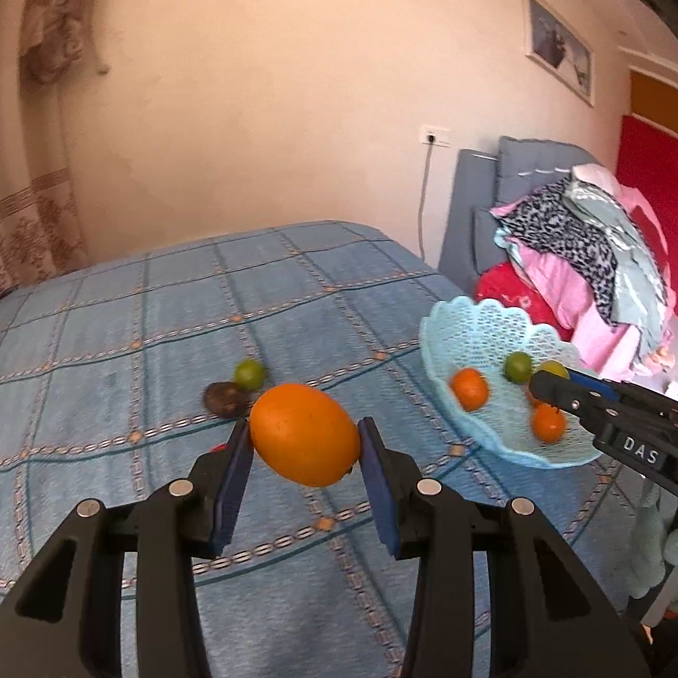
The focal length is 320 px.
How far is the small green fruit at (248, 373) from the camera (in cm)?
30.1
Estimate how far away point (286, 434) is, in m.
0.10
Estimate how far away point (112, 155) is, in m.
0.84
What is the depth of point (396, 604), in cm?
15.1
